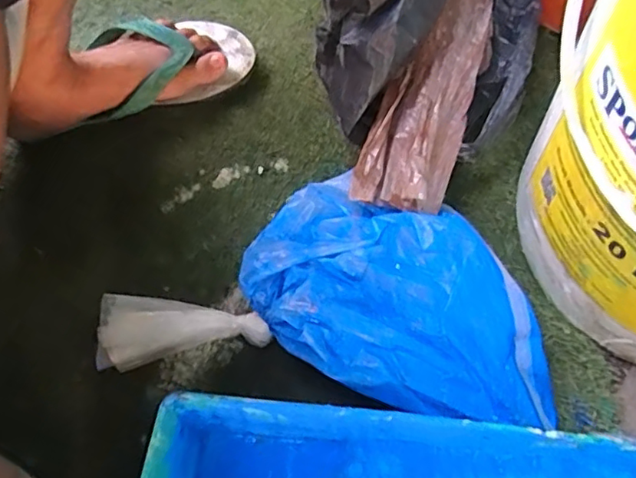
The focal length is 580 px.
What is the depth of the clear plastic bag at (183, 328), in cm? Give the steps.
Edge pixels: (97, 330), (267, 345)
Physical size ≈ 13.7 cm
Size in the image = √((267 - 97)² + (345 - 330)²) = 171 px
Depth = focal length × physical size / size in the image = 580 × 13.7 / 171 = 46.5 cm
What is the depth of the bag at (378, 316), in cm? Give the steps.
Edge pixels: (239, 270), (551, 382)
Physical size ≈ 25.6 cm
Size in the image = √((551 - 239)² + (382 - 270)²) = 331 px
Depth = focal length × physical size / size in the image = 580 × 25.6 / 331 = 44.9 cm
